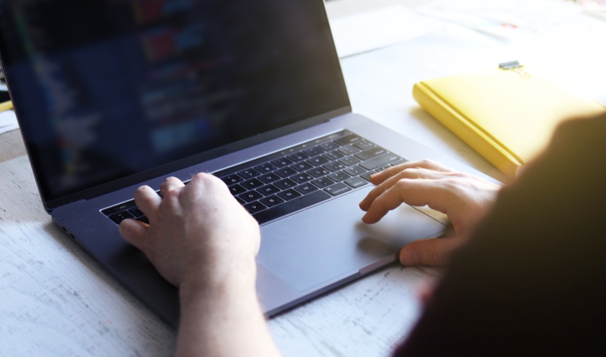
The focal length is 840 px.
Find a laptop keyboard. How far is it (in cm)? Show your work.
Position in the image: (293, 176)
Opposite edges: (111, 218), (404, 159)
Span in pixels = √((404 − 111)² + (218 − 159)²) = 299 px
Actual span ≈ 26.3 cm
Distance from the camera = focal length × actual span ÷ span in pixels = 840 × 26.3 ÷ 299 = 73.9 cm
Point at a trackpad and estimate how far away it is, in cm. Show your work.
Position in the image: (336, 241)
Opposite edges: (257, 258), (440, 223)
Span in pixels = √((440 − 257)² + (258 − 223)²) = 186 px
Actual span ≈ 14.3 cm
Distance from the camera = focal length × actual span ÷ span in pixels = 840 × 14.3 ÷ 186 = 64.6 cm
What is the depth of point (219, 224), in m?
0.606
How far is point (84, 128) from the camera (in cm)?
71.1
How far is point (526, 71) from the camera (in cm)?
89.5
